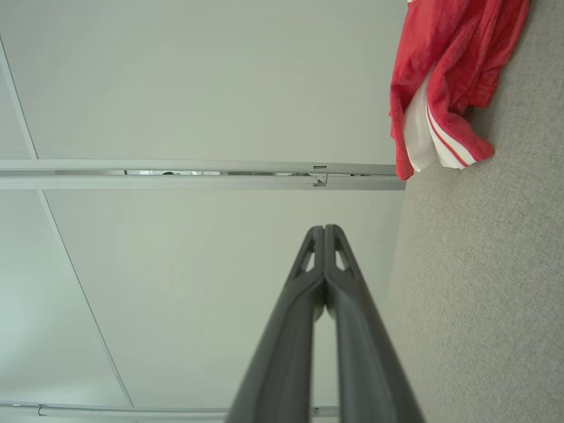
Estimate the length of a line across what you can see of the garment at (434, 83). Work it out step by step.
Actual span ≈ 7.4 cm
Endpoints: (392, 74), (493, 96)
Apparent span = sqrt((493 - 392)^2 + (96 - 74)^2) = 103 px
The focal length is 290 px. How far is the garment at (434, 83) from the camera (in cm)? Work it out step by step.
Depth = focal length * actual span / apparent span = 290 * 7.4 / 103 = 20.8 cm
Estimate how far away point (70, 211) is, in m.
0.775
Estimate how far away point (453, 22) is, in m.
0.190
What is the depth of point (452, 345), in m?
0.252
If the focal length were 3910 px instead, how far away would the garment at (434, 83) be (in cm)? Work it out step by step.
Depth = focal length * actual span / apparent span = 3910 * 7.4 / 103 = 280.9 cm
